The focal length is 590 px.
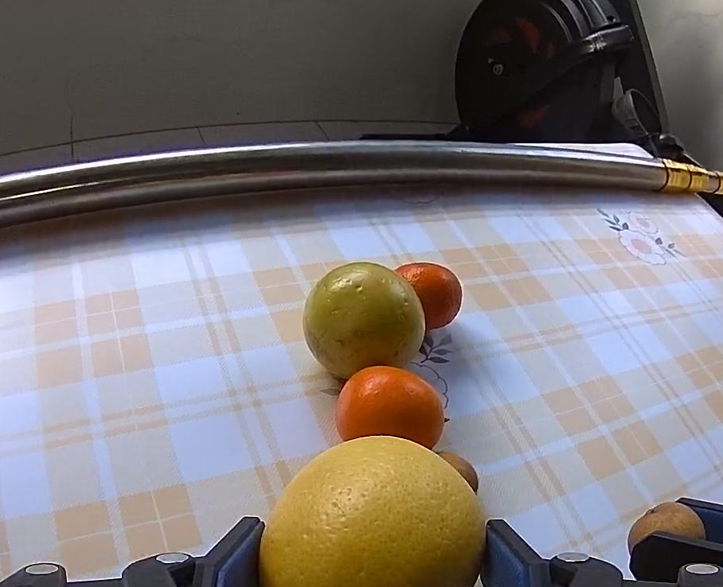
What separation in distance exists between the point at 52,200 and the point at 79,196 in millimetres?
14

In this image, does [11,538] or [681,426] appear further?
[681,426]

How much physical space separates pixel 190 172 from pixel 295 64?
3.693ft

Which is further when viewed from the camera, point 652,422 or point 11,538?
point 652,422

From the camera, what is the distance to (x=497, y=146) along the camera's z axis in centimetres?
39.5

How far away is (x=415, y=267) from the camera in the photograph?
0.261 metres

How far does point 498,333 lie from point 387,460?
6.77 inches

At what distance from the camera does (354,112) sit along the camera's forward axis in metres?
1.481

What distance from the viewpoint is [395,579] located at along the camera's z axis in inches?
4.35

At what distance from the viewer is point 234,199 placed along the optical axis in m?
0.326

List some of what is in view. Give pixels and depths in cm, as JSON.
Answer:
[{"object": "large yellow lemon", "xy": [374, 529], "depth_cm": 11.6}, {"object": "exercise bike", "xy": [581, 36], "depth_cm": 101.1}, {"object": "green-yellow round fruit", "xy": [364, 320], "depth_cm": 21.9}, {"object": "long metal pole", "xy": [223, 171], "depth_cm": 31.5}]

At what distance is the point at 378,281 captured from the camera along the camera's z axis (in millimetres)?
225

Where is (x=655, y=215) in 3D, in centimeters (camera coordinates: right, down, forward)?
(23.5, -7.0, 43.8)

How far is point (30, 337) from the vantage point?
22.8 cm

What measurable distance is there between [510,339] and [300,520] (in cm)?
19.0

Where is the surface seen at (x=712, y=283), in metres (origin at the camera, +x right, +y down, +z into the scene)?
(0.256, -0.016, 0.385)

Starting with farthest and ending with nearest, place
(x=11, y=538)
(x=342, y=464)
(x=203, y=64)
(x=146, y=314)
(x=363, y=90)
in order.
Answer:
1. (x=363, y=90)
2. (x=203, y=64)
3. (x=146, y=314)
4. (x=11, y=538)
5. (x=342, y=464)

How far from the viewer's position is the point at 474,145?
386mm
